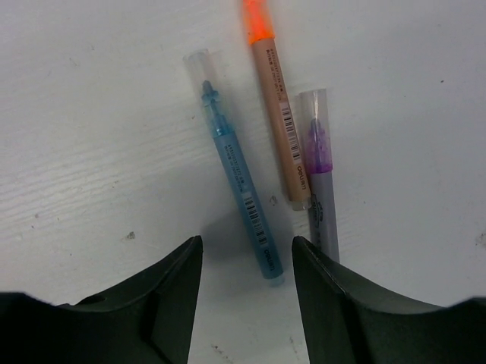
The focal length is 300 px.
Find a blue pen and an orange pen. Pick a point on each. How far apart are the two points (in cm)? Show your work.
Blue pen: at (198, 62), depth ≈ 14.0 cm
Orange pen: at (279, 104), depth ≈ 13.8 cm
Gap across the image ≈ 4.3 cm
Depth gap = 14.0 - 13.8 = 0.2 cm
Straight-line distance = √(gap across the image² + depth gap²) = √(4.3² + 0.2²) = 4.3 cm
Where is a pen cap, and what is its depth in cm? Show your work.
Pixel: (314, 128)
Edges: (311, 91), (318, 173)
Size in the image = √((318 - 311)² + (173 - 91)²) = 82 px
Real size ≈ 3.8 cm
Depth = focal length × real size / size in the image = 300 × 3.8 / 82 = 13.9 cm
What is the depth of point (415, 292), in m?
0.168
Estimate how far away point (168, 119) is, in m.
0.144
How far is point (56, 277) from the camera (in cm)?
15.5
